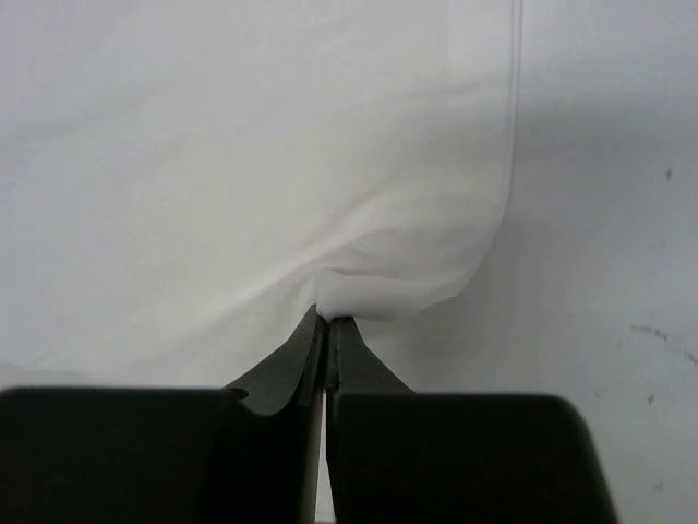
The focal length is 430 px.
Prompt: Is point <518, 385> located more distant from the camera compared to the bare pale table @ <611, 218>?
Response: Yes.

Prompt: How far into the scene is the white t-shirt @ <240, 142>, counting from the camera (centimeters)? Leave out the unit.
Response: 18.1

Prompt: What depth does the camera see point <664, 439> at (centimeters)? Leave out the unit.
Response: 20.0

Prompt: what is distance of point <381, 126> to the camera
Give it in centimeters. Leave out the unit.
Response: 16.7

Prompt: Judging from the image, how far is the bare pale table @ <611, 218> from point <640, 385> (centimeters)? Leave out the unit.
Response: 8.3

